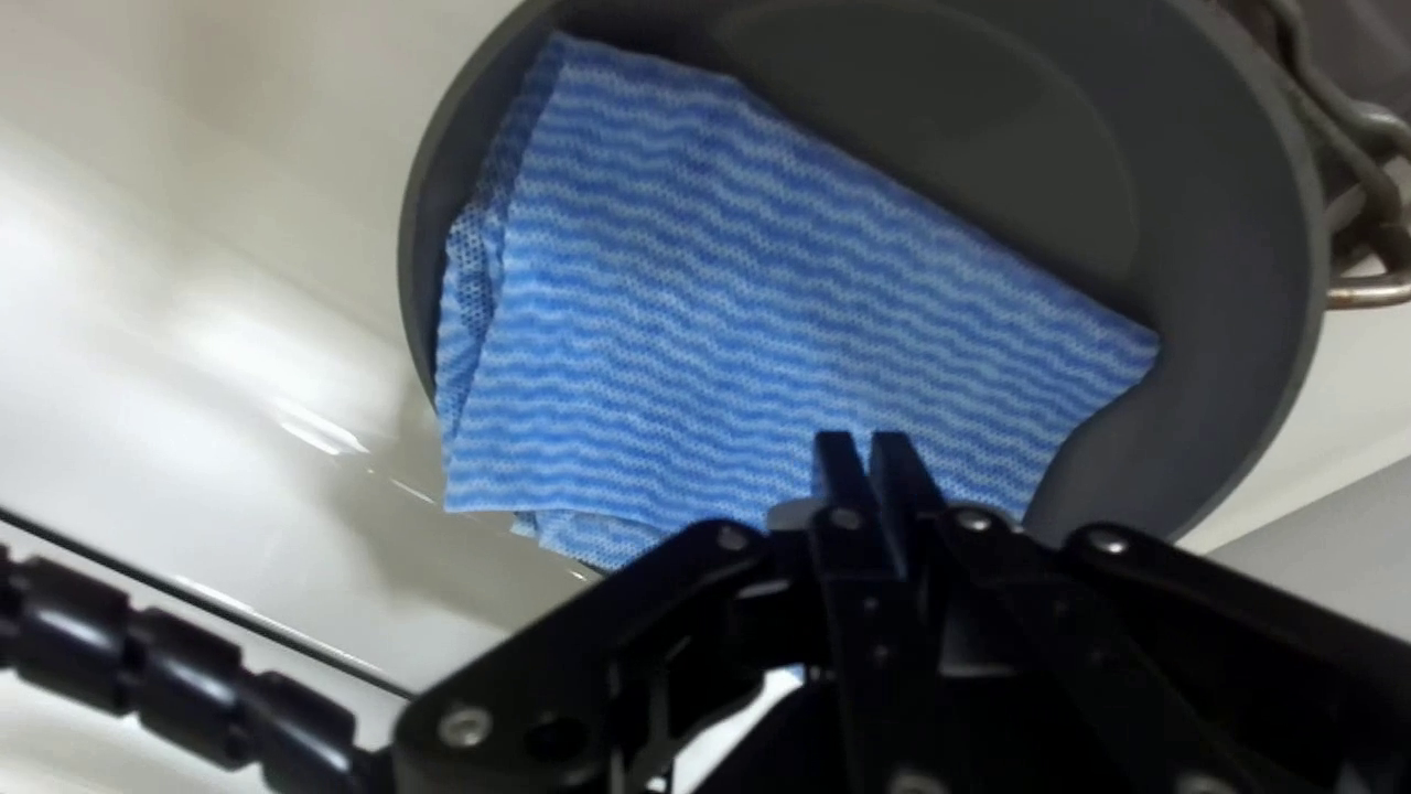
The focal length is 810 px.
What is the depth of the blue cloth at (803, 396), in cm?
22.7
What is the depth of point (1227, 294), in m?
0.18
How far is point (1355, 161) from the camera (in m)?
0.22
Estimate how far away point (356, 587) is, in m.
0.33
